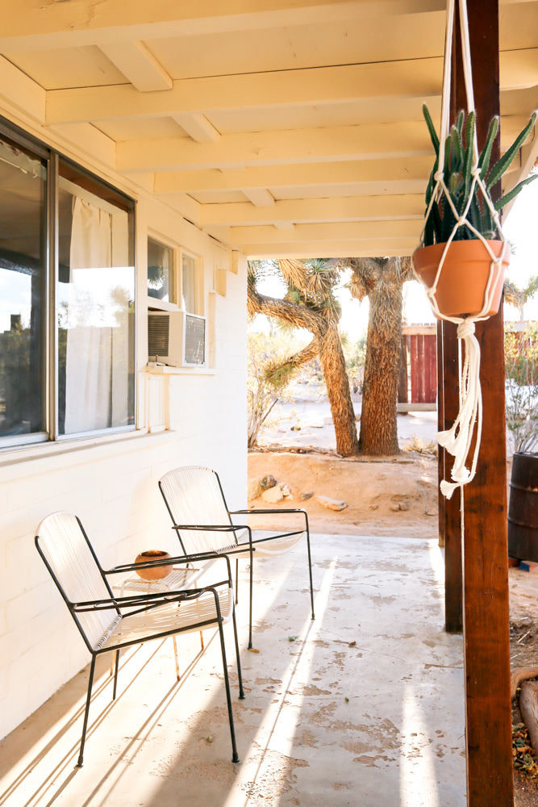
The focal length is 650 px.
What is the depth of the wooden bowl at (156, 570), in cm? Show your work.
Endpoints: (136, 570), (172, 570)
Actual span ≈ 16.9 cm
Span in pixels = 172 - 136 = 36 px
Depth = focal length × actual span / span in pixels = 650 × 16.9 / 36 = 305.1 cm
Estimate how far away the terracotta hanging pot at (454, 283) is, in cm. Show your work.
Endpoints: (412, 263), (509, 263)
Actual span ≈ 21.1 cm
Span in pixels = 509 - 412 = 97 px
Depth = focal length × actual span / span in pixels = 650 × 21.1 / 97 = 141.4 cm
